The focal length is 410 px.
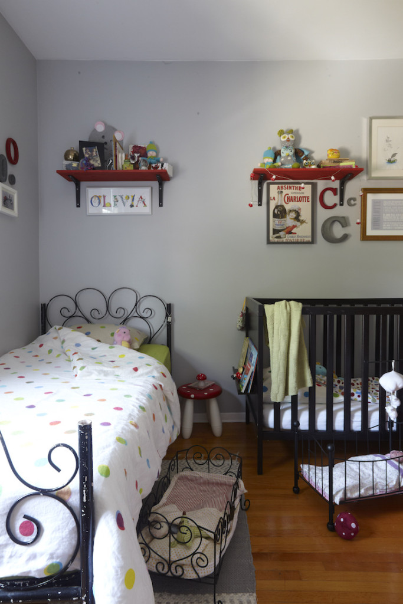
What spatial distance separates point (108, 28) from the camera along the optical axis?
2.37 metres

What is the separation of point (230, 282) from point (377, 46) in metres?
1.77

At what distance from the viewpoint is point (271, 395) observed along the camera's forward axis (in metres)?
2.04

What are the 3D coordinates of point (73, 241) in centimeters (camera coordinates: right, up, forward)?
(-89, 42, 280)

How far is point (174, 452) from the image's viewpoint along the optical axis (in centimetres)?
234

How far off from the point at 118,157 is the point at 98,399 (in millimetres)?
1708

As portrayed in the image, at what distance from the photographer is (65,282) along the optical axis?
9.23ft

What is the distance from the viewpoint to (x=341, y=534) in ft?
5.08

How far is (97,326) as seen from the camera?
102 inches

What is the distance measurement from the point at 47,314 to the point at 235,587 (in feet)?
6.85

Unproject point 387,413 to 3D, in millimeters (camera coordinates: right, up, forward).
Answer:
(947, -567, 2064)

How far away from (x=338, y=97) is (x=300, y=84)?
0.92ft

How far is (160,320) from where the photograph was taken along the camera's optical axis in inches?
112

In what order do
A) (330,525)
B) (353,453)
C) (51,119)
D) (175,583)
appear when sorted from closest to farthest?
(175,583), (330,525), (353,453), (51,119)

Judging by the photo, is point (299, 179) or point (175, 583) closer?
point (175, 583)

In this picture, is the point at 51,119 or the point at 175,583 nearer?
the point at 175,583

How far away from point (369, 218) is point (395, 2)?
47.4 inches

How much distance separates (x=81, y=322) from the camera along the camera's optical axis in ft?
9.27

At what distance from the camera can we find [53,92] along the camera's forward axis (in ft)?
9.00

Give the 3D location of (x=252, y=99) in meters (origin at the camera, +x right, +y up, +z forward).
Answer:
(0.34, 1.38, 2.75)

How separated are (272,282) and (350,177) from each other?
0.88m

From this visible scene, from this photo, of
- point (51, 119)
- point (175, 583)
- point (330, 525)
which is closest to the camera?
point (175, 583)

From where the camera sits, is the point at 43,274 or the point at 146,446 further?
the point at 43,274
